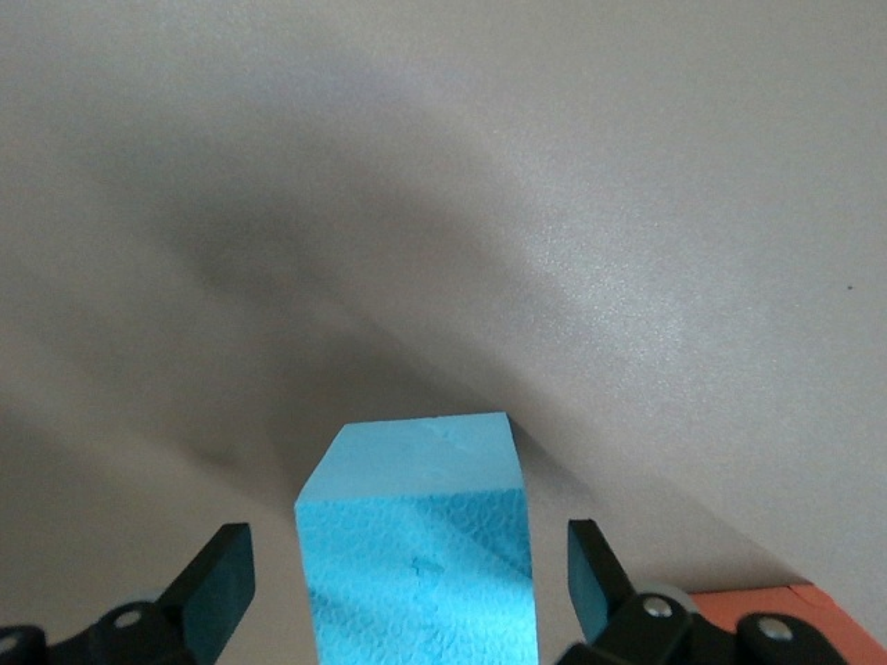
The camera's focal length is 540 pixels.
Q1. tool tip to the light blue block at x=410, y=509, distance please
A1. 3.5 cm.

